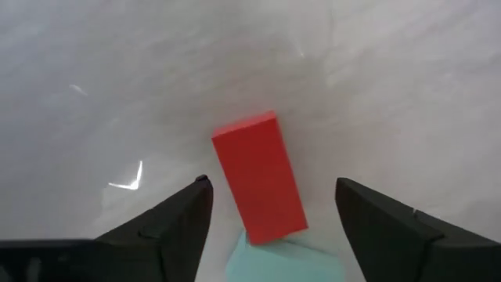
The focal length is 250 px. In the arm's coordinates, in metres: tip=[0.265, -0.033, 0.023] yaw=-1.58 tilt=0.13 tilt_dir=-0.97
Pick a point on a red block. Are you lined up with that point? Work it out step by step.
Red block: pixel (258, 176)
Where the gripper would land: (273, 181)
Gap right in the image ~ -0.006 m
Gap up in the image ~ 0.003 m
Image right, in the arm's axes = (cos(yaw), sin(yaw)) = (cos(-1.58), sin(-1.58)) = (-0.009, -1.000)
Image up, in the arm's axes = (-sin(yaw), cos(yaw)) = (1.000, -0.009)
Move = gap right * image right + gap up * image up = -0.006 * (-0.009, -1.000) + 0.003 * (1.000, -0.009) = (0.003, 0.006) m
Target = tip + move = (0.265, -0.033) + (0.003, 0.006) = (0.268, -0.027) m
Distance to move = sqrt(0.003**2 + 0.006**2) = 0.007 m
Lined up (within 0.02 m)? 0.007 < 0.02, so yes
